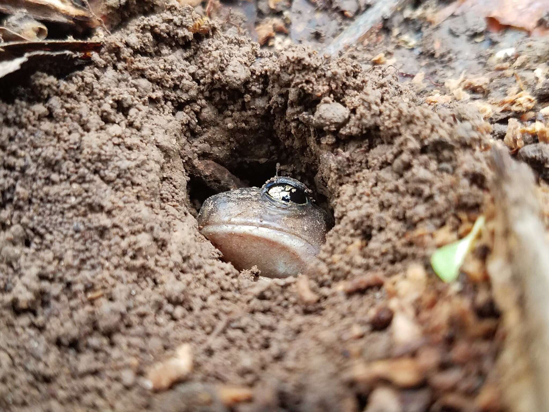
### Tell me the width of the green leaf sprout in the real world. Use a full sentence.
The true width of the green leaf sprout is 4 millimeters.

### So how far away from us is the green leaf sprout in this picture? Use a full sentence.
The camera is separated from the green leaf sprout by 89 millimeters.

